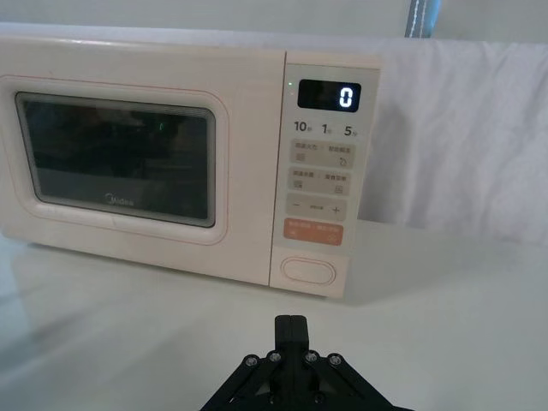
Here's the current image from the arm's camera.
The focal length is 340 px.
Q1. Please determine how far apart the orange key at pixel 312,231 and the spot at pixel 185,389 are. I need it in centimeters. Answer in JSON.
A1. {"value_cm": 17.8}

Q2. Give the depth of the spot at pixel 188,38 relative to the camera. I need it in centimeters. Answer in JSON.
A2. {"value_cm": 61.1}

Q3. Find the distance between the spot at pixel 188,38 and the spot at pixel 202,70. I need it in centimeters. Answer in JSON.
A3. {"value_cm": 37.1}

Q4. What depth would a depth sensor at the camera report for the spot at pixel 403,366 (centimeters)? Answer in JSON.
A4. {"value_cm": 30.3}

